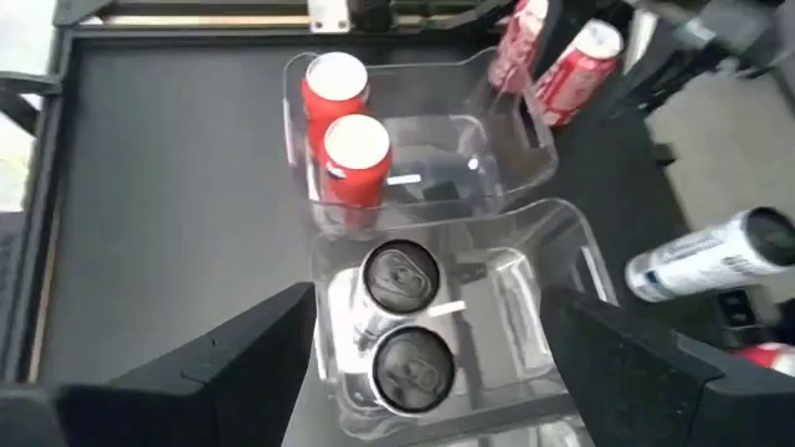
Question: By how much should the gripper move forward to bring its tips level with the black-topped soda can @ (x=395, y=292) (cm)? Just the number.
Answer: 14

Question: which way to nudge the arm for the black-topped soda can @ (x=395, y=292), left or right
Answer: left

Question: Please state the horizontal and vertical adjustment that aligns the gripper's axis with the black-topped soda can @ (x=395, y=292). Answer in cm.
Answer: left by 1, down by 8

